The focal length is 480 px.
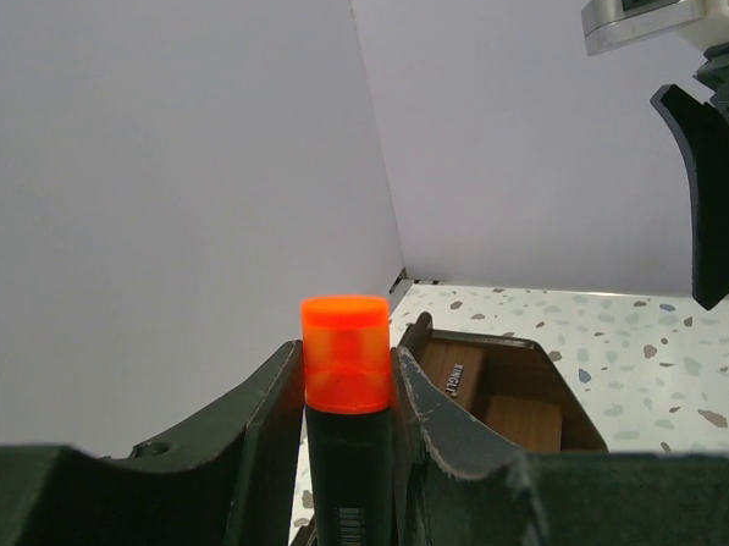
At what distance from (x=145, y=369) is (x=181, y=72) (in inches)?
8.88

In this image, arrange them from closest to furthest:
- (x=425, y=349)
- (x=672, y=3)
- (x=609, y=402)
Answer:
(x=672, y=3) → (x=425, y=349) → (x=609, y=402)

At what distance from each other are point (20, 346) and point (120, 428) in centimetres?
9.0

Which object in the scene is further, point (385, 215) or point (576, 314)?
point (385, 215)

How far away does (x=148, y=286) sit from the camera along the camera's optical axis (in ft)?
1.143

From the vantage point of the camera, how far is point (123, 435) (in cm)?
33.4

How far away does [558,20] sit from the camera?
491 mm

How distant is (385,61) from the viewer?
59.5cm

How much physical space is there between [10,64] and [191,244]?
0.158 metres

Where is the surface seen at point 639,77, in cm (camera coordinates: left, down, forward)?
(-28.3, -20.1, 48.2)

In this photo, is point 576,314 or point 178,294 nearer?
point 178,294

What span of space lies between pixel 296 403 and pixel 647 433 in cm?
37.0

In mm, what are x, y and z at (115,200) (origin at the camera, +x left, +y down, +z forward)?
(169, -49, 324)

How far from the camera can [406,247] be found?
0.715m

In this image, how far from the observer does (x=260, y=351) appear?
456 millimetres

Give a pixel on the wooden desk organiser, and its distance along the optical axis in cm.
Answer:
[458,375], 28.9 cm

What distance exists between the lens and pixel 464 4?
52.4 centimetres

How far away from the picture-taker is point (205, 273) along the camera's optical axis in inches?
15.52
